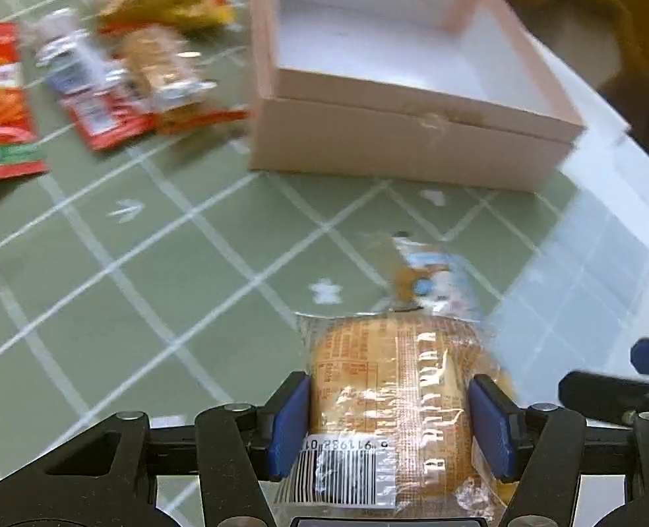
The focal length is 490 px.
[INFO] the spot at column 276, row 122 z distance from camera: 23.8cm.
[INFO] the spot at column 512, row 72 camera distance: 34.0cm.
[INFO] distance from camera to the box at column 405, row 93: 23.2cm.
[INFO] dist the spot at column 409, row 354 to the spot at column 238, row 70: 24.0cm.
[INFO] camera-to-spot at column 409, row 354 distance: 14.6cm.
